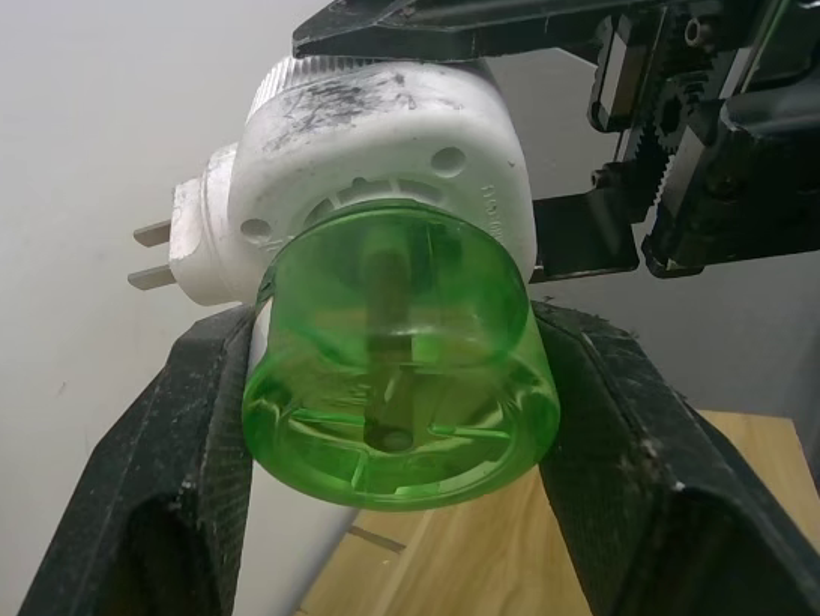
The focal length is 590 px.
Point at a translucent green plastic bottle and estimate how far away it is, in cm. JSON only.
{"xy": [401, 394], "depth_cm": 7.1}
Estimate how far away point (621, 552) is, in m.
0.064
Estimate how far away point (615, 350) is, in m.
0.072
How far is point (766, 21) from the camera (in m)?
0.082
